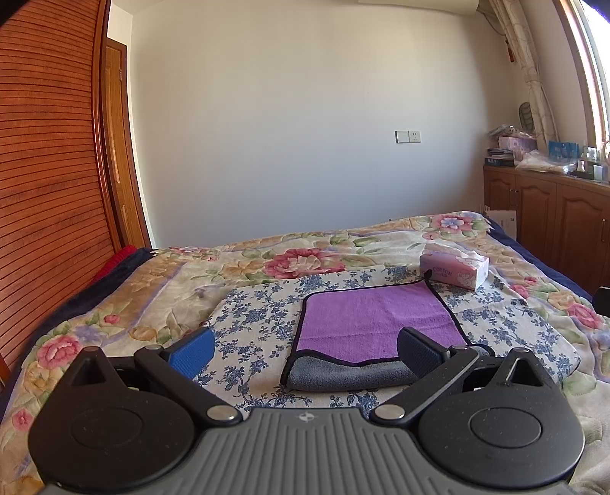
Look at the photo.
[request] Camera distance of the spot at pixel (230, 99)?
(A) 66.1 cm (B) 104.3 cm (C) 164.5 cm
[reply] C
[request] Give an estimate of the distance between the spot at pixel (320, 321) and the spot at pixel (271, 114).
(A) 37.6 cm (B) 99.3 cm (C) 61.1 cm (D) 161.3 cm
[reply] D
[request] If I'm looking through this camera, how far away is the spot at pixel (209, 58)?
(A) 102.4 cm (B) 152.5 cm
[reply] B
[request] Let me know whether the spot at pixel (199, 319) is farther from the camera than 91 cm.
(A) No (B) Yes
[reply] A
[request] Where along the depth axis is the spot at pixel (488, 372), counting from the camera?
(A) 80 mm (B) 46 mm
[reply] A
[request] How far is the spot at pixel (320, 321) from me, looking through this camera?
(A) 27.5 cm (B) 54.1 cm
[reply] B
